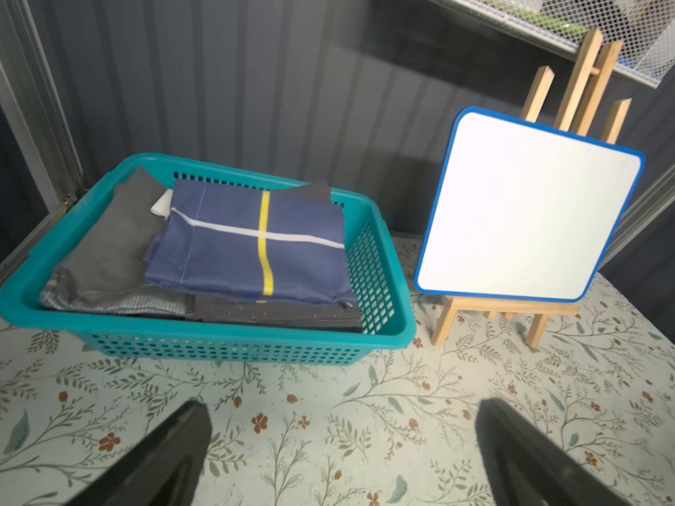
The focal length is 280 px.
Query: Looking at this photo, what's the depth of the folded pillowcase at 250,245? A rough figure will do.
Result: The depth is 32 cm.
Query: How far away from the viewer does the teal basket at 198,329 sit? A rough figure will do.
Result: 23 cm.
Query: Please tell me the depth of the wooden easel at 579,81 as seen from the camera. A rough figure will do.
Result: 32 cm, roughly.
Query: Depth order question: does point 116,318 come after point 565,384 going away from the camera? (Y/N)
Result: N
Query: Estimate the distance between the camera and point 433,219. A rough figure will do.
Result: 34 cm, roughly.
Query: Depth to point 344,158, please. A rough figure will do.
Result: Roughly 52 cm.
Query: How far does the camera sit from point 417,30? A rough figure will do.
Result: Close to 41 cm.
